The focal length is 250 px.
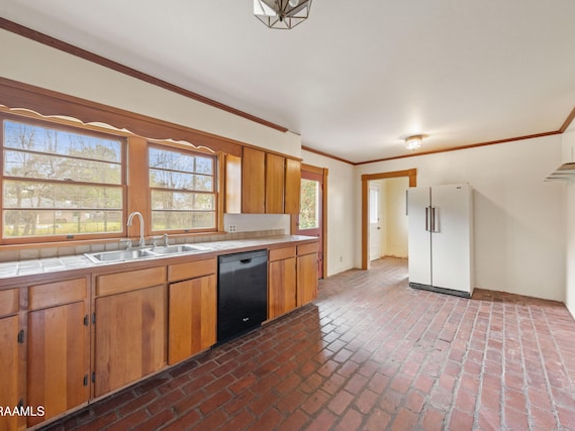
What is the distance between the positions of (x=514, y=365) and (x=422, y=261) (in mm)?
2169

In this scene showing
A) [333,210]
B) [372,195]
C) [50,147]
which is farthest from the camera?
[372,195]

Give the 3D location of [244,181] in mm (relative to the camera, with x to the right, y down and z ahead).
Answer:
(-548, -427, 3094)

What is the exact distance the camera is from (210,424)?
1.58 meters

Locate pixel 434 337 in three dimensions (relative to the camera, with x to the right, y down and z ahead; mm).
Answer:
(1565, 1313, 2749)

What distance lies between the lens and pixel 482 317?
129 inches

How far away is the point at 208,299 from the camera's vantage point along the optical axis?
233 cm

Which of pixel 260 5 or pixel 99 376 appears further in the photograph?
pixel 99 376

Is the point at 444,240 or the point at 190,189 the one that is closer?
the point at 190,189

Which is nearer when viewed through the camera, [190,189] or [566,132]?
[190,189]

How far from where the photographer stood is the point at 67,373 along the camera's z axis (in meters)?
1.55

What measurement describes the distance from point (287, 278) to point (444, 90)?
8.74 ft

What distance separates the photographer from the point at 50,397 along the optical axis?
1493mm

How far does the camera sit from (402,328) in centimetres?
294

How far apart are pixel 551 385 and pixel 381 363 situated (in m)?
1.24

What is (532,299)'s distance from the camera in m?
3.94

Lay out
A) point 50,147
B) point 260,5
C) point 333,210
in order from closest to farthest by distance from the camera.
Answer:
point 260,5
point 50,147
point 333,210

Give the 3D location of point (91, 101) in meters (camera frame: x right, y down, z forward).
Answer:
(-1.55, -0.90, 1.91)

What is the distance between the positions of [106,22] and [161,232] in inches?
70.4

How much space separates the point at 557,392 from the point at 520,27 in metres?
2.64

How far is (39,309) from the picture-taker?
4.77 ft

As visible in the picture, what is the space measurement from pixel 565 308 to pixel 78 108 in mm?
6019

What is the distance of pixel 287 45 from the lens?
6.18ft
